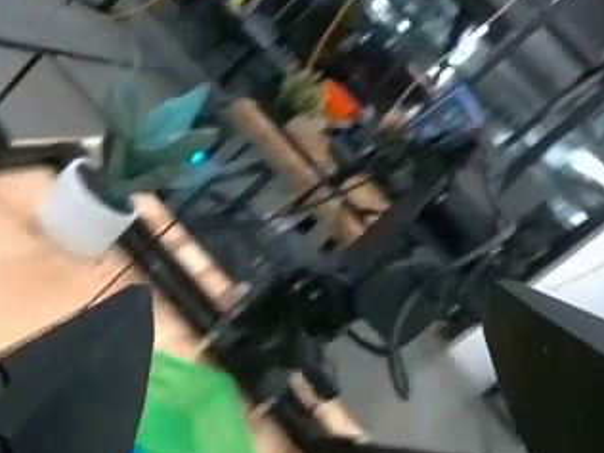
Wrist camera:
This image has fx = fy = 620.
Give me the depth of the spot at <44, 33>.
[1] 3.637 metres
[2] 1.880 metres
1
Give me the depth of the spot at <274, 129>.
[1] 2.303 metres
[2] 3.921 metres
1
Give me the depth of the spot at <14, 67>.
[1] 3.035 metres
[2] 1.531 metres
1
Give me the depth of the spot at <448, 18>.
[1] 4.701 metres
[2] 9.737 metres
1
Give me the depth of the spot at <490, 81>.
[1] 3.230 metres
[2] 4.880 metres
2
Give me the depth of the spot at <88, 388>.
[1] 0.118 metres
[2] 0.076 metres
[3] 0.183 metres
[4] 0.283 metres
2
